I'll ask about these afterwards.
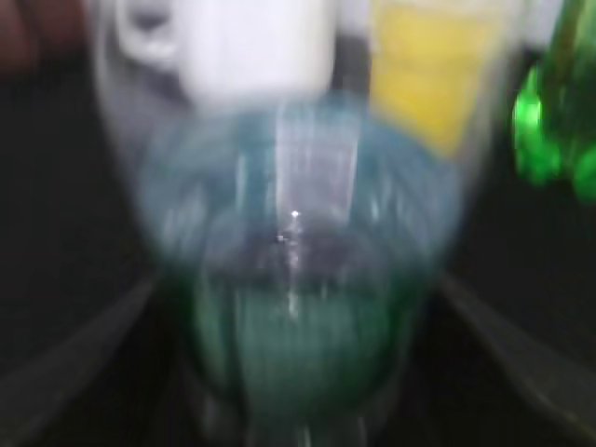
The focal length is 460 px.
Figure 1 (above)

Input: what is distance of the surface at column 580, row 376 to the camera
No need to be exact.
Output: ~7 centimeters
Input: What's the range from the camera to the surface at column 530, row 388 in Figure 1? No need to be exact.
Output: ~7 centimeters
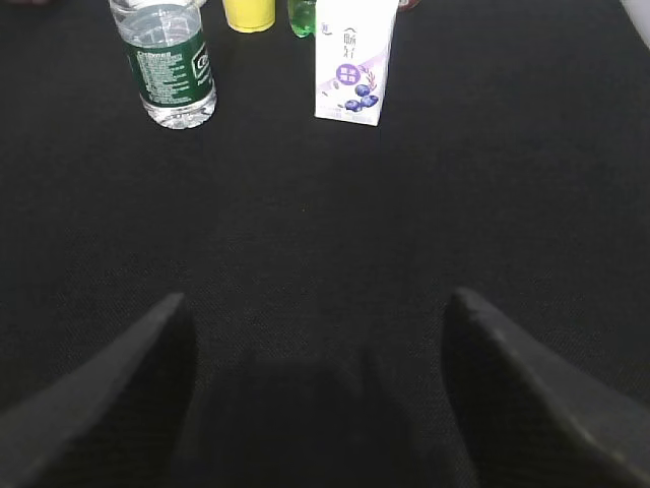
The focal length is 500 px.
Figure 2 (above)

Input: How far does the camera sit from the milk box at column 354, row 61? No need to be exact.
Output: ~32 centimeters
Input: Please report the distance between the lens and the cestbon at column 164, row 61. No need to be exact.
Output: ~32 centimeters
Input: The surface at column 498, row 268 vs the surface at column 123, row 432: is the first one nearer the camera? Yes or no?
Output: No
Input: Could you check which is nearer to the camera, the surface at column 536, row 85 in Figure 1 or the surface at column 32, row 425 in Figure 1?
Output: The surface at column 32, row 425 in Figure 1
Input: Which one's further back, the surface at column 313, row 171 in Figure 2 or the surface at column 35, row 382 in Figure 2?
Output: The surface at column 313, row 171 in Figure 2
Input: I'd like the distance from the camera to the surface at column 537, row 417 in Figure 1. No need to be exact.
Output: ~7 centimeters
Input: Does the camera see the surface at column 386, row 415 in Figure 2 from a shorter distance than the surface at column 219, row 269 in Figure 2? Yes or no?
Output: Yes
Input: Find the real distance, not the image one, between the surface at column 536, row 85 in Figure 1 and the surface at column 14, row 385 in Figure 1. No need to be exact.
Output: ~18 centimeters
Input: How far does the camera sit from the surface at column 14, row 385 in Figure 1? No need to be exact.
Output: ~7 centimeters
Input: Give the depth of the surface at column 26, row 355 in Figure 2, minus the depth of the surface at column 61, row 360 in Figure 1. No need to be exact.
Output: 19 centimeters
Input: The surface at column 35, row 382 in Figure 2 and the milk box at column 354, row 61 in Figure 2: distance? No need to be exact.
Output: ~26 centimeters
